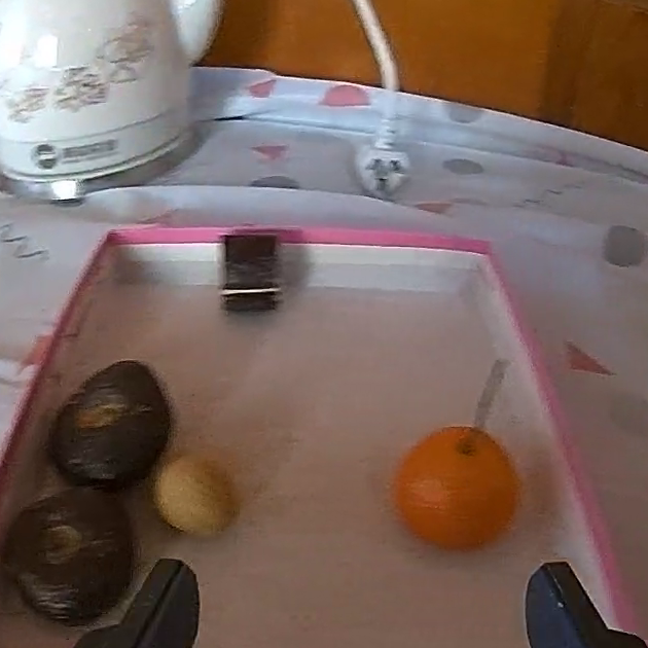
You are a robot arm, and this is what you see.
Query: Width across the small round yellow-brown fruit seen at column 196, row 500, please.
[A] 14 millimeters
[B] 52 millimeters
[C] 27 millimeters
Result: [C] 27 millimeters
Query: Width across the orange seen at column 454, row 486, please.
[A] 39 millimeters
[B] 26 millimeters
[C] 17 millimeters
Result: [A] 39 millimeters
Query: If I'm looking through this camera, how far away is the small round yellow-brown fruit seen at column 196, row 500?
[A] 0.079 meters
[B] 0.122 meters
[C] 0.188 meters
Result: [C] 0.188 meters
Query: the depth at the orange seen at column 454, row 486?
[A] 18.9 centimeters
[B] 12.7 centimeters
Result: [A] 18.9 centimeters
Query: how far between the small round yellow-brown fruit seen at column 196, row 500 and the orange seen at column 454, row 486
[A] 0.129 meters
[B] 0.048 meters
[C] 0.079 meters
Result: [C] 0.079 meters
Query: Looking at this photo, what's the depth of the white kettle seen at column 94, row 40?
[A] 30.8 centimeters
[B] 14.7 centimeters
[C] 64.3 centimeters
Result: [A] 30.8 centimeters
